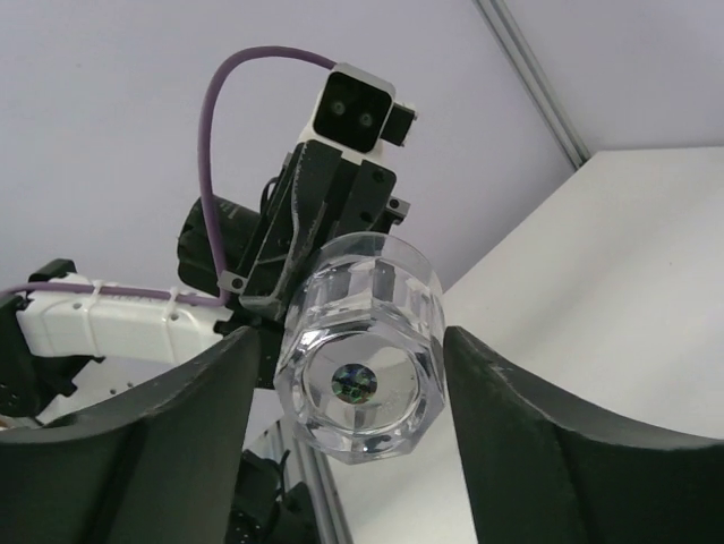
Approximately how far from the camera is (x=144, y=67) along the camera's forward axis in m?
0.66

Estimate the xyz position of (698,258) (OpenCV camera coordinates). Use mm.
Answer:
(376, -15, 490)

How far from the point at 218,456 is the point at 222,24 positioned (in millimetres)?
725

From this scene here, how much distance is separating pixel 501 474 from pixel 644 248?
0.57 meters

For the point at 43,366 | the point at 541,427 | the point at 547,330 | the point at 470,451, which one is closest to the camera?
the point at 541,427

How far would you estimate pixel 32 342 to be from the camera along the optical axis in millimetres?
371

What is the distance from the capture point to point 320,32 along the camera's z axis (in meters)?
0.71

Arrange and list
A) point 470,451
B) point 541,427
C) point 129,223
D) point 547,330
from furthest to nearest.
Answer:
point 129,223
point 547,330
point 470,451
point 541,427

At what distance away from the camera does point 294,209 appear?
0.22 metres

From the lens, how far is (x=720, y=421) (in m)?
0.35

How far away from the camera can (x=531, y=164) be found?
0.85 metres

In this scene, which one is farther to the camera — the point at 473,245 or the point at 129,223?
the point at 473,245

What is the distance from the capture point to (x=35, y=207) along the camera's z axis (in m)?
0.66

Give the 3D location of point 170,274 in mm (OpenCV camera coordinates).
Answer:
(-317, 5, 733)

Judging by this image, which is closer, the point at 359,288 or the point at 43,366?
the point at 359,288

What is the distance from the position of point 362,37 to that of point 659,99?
459 mm

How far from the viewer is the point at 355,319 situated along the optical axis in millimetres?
122

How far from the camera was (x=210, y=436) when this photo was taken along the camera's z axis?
0.10 m

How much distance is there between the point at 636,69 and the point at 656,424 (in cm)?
51.0

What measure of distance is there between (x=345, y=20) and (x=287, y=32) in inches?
3.76

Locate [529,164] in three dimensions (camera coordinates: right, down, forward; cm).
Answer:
(32.2, -20.5, 85.0)

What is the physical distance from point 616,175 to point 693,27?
235 millimetres

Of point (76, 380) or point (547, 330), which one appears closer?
point (76, 380)
